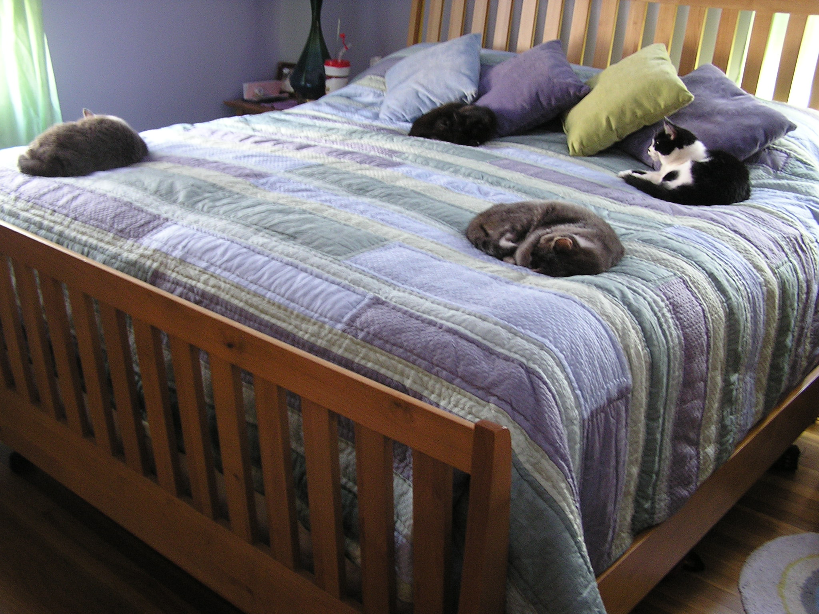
### i need the depth for the light blue pillow at pixel (432, 78)
Around 3.63 meters.

### Depth of the purple pillow at pixel (718, 118) from the viewer?
It's about 3.14 meters away.

### How distant is the purple pillow at pixel (718, 118) from the curled sleeping tabby cat at pixel (546, 236)?
The distance is about 1.00 meters.

